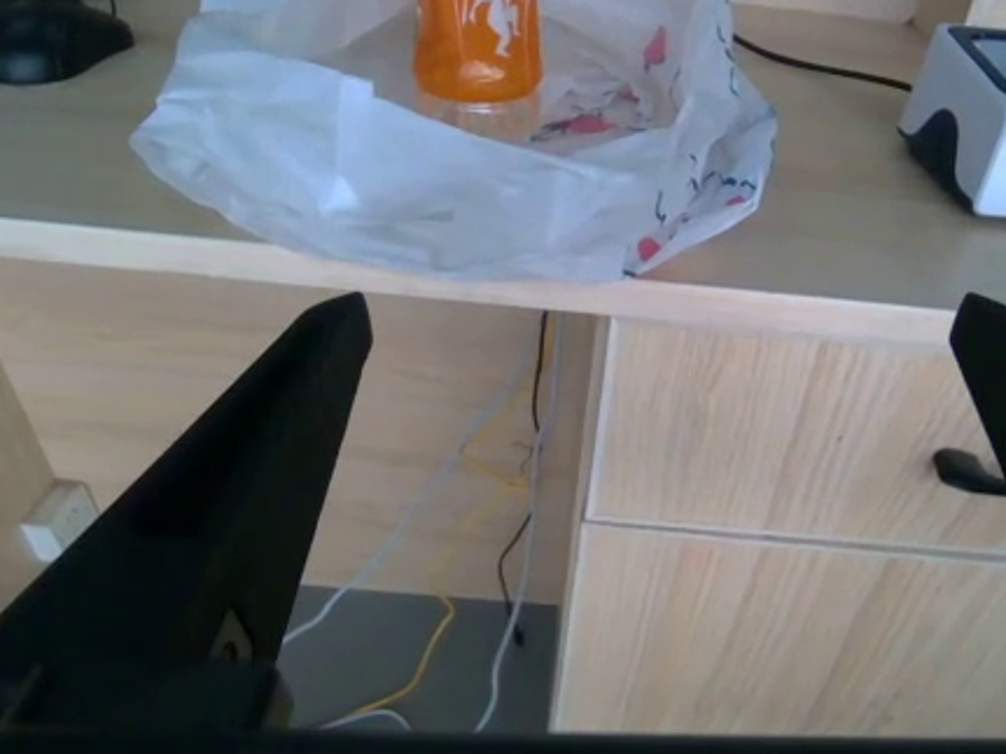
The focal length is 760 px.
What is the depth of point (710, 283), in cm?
31.6
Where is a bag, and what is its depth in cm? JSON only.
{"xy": [288, 138], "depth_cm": 20.0}
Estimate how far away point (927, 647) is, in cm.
47.6
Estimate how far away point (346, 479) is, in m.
1.021
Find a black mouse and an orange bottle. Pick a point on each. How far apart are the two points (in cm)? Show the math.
Black mouse: at (43, 40), depth ≈ 40.2 cm
Orange bottle: at (479, 61), depth ≈ 38.3 cm
Difference across the image ≈ 23.8 cm
Depth difference = 40.2 − 38.3 = 1.9 cm
Total distance = √(difference across the image² + depth difference²) = √(23.8² + 1.9²) = 23.9 cm
